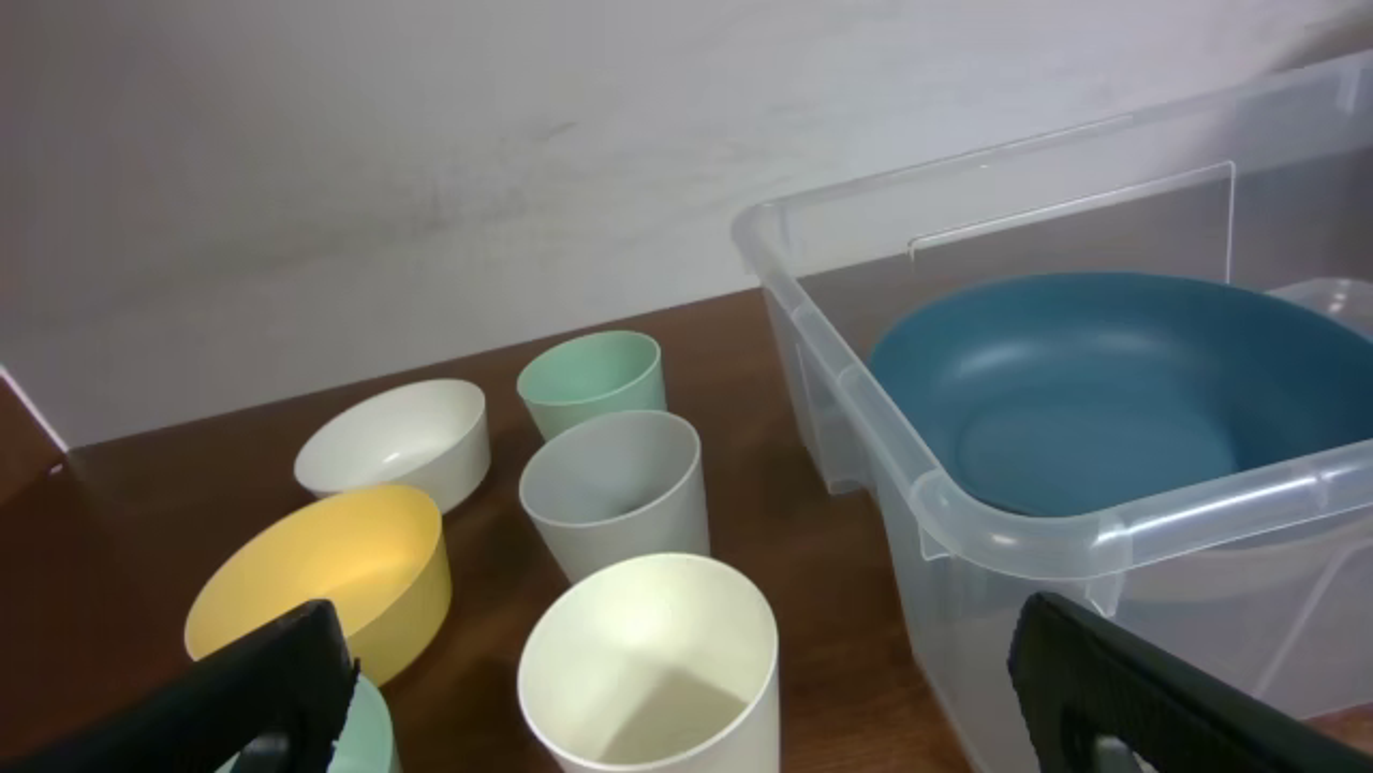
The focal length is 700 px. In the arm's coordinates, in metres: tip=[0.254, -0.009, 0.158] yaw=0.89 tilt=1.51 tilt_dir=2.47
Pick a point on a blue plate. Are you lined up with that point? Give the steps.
Blue plate: at (1095, 389)
Spot straight below the gripper: below the picture
Offset right in the picture ≈ 0.186 m
Offset up in the picture ≈ 0.247 m
Picture right, in the arm's axes = (cos(yaw), sin(yaw)) = (cos(0.89), sin(0.89)) = (0.629, 0.777)
Picture up, in the arm's axes = (-sin(yaw), cos(yaw)) = (-0.777, 0.629)
Move = offset right × picture right + offset up × picture up = 0.186 × (0.629, 0.777) + 0.247 × (-0.777, 0.629) = (-0.075, 0.300) m
New position = tip + move = (0.254, -0.009) + (-0.075, 0.300) = (0.179, 0.291) m
Length of the move = √((-0.075)² + 0.300²) = 0.309 m
Lined up (within 0.02 m)? 0.309 ≥ 0.02, so no
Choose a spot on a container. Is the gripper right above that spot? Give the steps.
Container: at (1213, 185)
Spot straight below the gripper: below the picture
Offset right in the picture ≈ 0.287 m
Offset up in the picture ≈ 0.333 m
Picture right, in the arm's axes = (cos(yaw), sin(yaw)) = (cos(0.89), sin(0.89)) = (0.629, 0.777)
Picture up, in the arm's axes = (-sin(yaw), cos(yaw)) = (-0.777, 0.629)
Move = offset right × picture right + offset up × picture up = 0.287 × (0.629, 0.777) + 0.333 × (-0.777, 0.629) = (-0.078, 0.432) m
New position = tip + move = (0.254, -0.009) + (-0.078, 0.432) = (0.176, 0.423) m
Length of the move = √((-0.078)² + 0.432²) = 0.439 m
Lined up (within 0.02 m)? 0.439 ≥ 0.02, so no
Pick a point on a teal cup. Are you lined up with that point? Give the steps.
Teal cup: at (593, 376)
Spot straight below the gripper: below the picture
Offset right in the picture ≈ -0.077 m
Offset up in the picture ≈ 0.284 m
Picture right, in the arm's axes = (cos(yaw), sin(yaw)) = (cos(0.89), sin(0.89)) = (0.629, 0.777)
Picture up, in the arm's axes = (-sin(yaw), cos(yaw)) = (-0.777, 0.629)
Move = offset right × picture right + offset up × picture up = -0.077 × (0.629, 0.777) + 0.284 × (-0.777, 0.629) = (-0.269, 0.119) m
New position = tip + move = (0.254, -0.009) + (-0.269, 0.119) = (-0.015, 0.110) m
Length of the move = √((-0.269)² + 0.119²) = 0.294 m
Lined up (within 0.02 m)? 0.294 ≥ 0.02, so no
